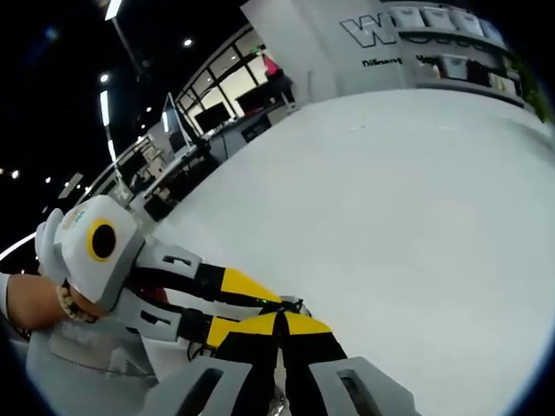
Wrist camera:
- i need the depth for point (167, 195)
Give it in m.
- The depth is 3.064 meters.
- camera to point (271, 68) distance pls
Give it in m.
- About 1.849 meters.
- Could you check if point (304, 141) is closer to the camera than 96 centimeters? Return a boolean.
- True
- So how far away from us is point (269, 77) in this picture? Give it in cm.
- 197.3 centimeters, roughly.
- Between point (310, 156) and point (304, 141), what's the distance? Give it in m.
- It's about 0.116 meters.
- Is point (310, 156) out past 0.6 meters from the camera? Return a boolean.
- False
